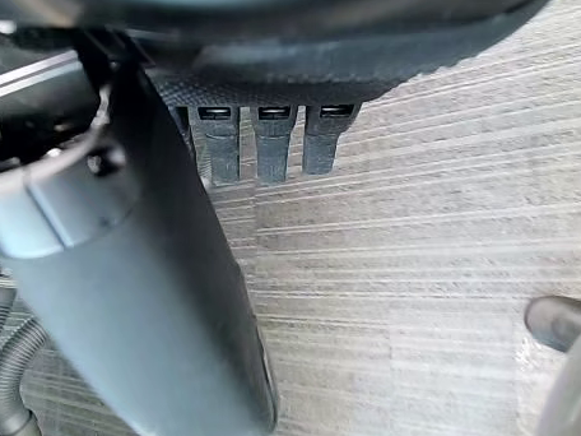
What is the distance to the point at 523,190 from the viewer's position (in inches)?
22.28

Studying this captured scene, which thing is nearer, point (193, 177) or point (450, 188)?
point (193, 177)

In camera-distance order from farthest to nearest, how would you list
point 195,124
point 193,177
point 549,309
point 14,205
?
point 549,309 → point 195,124 → point 193,177 → point 14,205

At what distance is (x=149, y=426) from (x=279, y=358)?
64.4cm

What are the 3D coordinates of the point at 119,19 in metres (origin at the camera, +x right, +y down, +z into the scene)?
(-0.022, -0.025, 0.048)

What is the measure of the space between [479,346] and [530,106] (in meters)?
0.342

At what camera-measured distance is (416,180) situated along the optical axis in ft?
2.055

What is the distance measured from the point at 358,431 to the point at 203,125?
633 mm

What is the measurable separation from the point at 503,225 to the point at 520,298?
0.334ft

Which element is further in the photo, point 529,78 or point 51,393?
point 51,393

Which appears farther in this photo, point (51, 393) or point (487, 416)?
point (51, 393)

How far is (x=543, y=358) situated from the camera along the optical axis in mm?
536

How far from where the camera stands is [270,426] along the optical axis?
0.101 meters

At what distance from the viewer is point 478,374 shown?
1.850 ft

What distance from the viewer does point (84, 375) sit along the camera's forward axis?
69 mm

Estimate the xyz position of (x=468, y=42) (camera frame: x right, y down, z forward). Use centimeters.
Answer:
(2.6, -2.6, 6.0)

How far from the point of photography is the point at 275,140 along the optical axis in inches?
5.54

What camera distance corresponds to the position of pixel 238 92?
8.7 cm

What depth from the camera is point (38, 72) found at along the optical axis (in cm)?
5.1

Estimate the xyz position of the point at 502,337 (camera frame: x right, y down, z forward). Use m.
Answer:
(0.287, 0.164, 0.557)

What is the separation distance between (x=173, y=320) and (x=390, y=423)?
2.082 feet

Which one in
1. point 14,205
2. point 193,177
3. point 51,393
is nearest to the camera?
point 14,205

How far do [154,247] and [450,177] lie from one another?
0.606 metres
